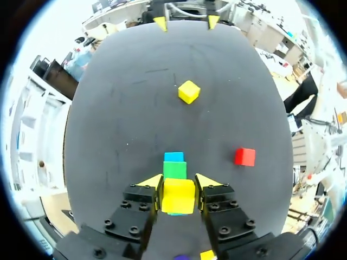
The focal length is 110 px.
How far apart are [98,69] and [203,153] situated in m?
0.416

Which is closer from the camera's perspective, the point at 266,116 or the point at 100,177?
the point at 100,177

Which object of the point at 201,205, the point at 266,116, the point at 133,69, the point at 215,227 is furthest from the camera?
the point at 133,69

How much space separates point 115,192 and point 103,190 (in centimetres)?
3.3

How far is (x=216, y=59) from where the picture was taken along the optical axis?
0.271 metres

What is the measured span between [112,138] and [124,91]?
0.117 meters

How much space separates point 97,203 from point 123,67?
0.374 meters

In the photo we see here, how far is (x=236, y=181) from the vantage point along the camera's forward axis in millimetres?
199

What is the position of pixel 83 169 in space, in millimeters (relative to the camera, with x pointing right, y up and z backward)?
(-238, -94, -201)

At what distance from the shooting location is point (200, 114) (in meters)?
0.232

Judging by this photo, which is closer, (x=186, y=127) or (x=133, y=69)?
(x=186, y=127)

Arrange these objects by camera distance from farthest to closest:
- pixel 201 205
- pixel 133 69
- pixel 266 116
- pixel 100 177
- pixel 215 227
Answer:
pixel 133 69 → pixel 266 116 → pixel 100 177 → pixel 201 205 → pixel 215 227

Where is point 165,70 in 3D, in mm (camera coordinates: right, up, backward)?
(-34, 160, -260)

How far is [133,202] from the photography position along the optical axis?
6.5 centimetres

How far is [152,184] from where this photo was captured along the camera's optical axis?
0.088 m

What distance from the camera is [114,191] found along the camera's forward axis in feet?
0.632

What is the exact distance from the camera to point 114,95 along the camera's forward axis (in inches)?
9.65

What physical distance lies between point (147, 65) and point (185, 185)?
0.303 m

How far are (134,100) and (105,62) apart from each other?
232mm

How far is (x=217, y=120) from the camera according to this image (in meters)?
0.229

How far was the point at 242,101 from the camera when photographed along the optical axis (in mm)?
240

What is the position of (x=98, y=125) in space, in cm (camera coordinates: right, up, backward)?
(-19.5, 1.7, -22.7)

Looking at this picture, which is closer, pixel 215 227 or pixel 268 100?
pixel 215 227
